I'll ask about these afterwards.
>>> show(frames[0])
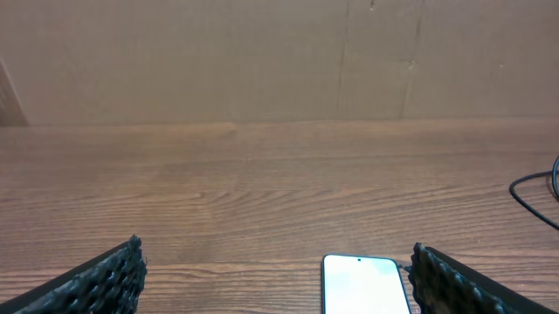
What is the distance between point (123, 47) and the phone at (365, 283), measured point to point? Straight line: 22.6 inches.
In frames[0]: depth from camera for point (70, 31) Estimated at 20.6 inches.
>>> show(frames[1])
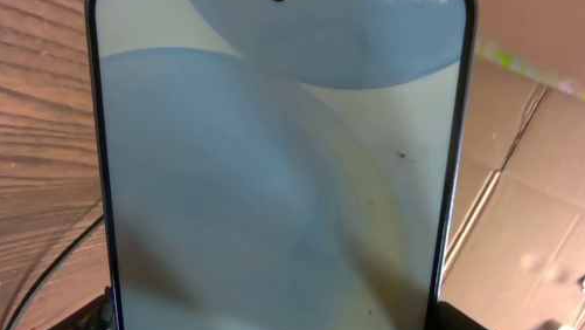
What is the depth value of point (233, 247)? Estimated at 3.2 inches.
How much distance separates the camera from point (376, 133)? The depth is 3.1 inches.
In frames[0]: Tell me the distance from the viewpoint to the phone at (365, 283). Roughly 10.5 inches from the viewpoint.
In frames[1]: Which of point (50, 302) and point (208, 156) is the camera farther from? My answer is point (50, 302).
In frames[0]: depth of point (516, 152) That's 19.7 inches.
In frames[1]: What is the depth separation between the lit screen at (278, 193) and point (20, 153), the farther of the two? Point (20, 153) sits 3.9 inches further back.
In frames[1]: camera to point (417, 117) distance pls Depth: 3.1 inches.
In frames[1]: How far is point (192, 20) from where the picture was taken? About 2.9 inches from the camera.
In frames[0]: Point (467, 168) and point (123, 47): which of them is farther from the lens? Point (123, 47) is the farther one.
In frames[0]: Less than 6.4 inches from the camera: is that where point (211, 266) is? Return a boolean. false
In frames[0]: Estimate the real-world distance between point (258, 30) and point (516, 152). Around 20.4 inches, point to point.
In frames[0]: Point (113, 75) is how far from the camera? Roughly 22.2 inches from the viewpoint.
